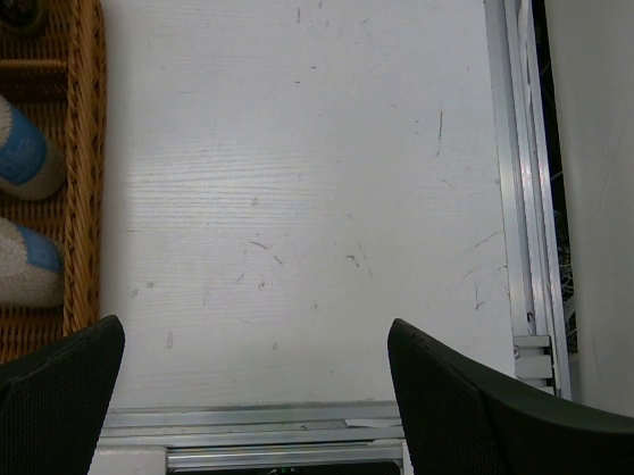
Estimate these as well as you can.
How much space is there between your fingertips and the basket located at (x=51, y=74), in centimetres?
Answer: 33.1 cm away.
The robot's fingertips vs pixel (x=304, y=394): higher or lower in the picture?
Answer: In the picture, the robot's fingertips appear higher than pixel (x=304, y=394).
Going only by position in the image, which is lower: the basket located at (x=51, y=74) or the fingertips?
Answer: The fingertips are lower in the image.
